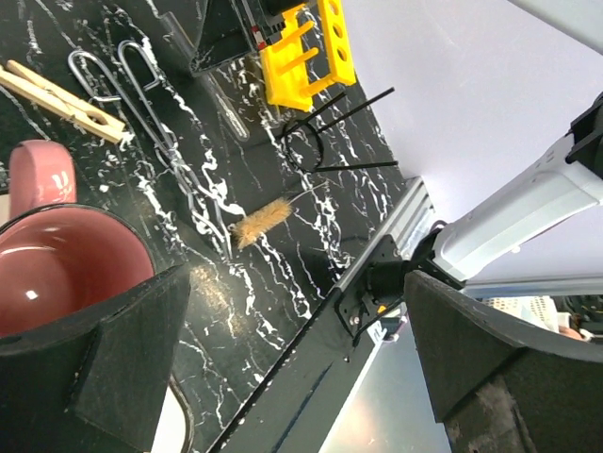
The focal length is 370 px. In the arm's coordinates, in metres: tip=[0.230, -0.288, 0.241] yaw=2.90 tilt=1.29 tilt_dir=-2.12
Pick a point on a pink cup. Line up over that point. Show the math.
Pink cup: pixel (70, 257)
Where the gripper would land: (98, 306)
Offset right in the image ≈ -0.034 m
Offset up in the image ≈ 0.032 m
Image right, in the arm's axes = (cos(yaw), sin(yaw)) = (cos(2.90), sin(2.90)) = (-0.971, 0.239)
Image up, in the arm's axes = (-sin(yaw), cos(yaw)) = (-0.239, -0.971)
Move = offset right × image right + offset up × image up = -0.034 × (-0.971, 0.239) + 0.032 × (-0.239, -0.971) = (0.025, -0.039) m
New position = tip + move = (0.230, -0.288) + (0.025, -0.039) = (0.255, -0.327) m
Distance to move = √(0.025² + (-0.039)²) = 0.046 m
Lined up to begin with (within 0.02 m)? 0.046 ≥ 0.02, so no
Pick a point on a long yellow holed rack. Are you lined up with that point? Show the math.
Long yellow holed rack: pixel (289, 89)
Where the gripper would land: (98, 306)
Offset right in the image ≈ 0.187 m
Offset up in the image ≈ 0.303 m
Image right, in the arm's axes = (cos(yaw), sin(yaw)) = (cos(2.90), sin(2.90)) = (-0.971, 0.239)
Image up, in the arm's axes = (-sin(yaw), cos(yaw)) = (-0.239, -0.971)
Move = offset right × image right + offset up × image up = 0.187 × (-0.971, 0.239) + 0.303 × (-0.239, -0.971) = (-0.254, -0.250) m
New position = tip + move = (0.230, -0.288) + (-0.254, -0.250) = (-0.024, -0.538) m
Distance to move = √((-0.254)² + (-0.250)²) = 0.356 m
Lined up (within 0.02 m)? 0.356 ≥ 0.02, so no
